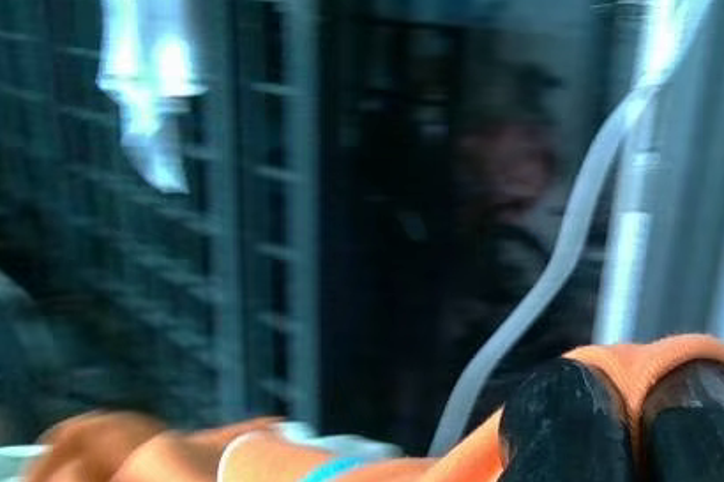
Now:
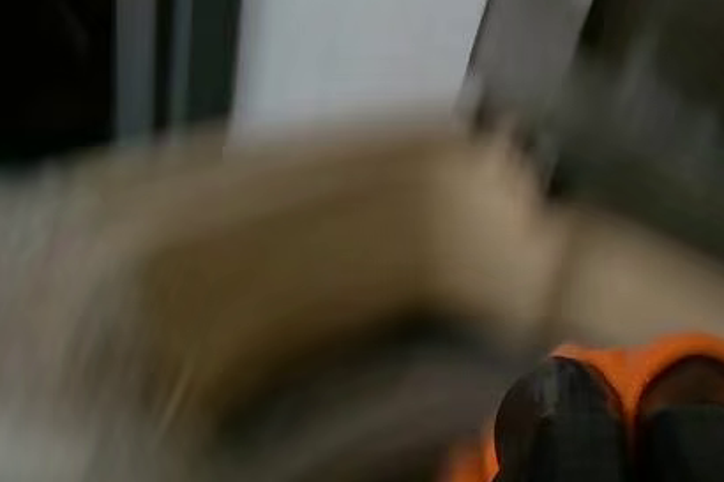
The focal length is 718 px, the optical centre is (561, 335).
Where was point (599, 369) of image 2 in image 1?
on the gripper
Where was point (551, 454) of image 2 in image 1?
on the gripper
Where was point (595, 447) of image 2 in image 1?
on the gripper
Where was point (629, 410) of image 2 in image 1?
on the gripper
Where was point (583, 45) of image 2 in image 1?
out of view
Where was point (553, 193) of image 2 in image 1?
out of view
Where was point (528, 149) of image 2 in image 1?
out of view
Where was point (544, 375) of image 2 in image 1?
on the gripper
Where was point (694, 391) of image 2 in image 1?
on the gripper
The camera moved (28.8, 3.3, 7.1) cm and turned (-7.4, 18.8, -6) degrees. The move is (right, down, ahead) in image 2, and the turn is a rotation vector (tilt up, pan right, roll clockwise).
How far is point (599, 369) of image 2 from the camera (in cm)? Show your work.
Same point in image 1: it moves with the camera, so can't triangulate
Depth by eye ≈ 8.9 cm
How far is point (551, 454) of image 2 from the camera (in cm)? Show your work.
Same point in image 1: it moves with the camera, so can't triangulate
Depth by eye ≈ 7.0 cm
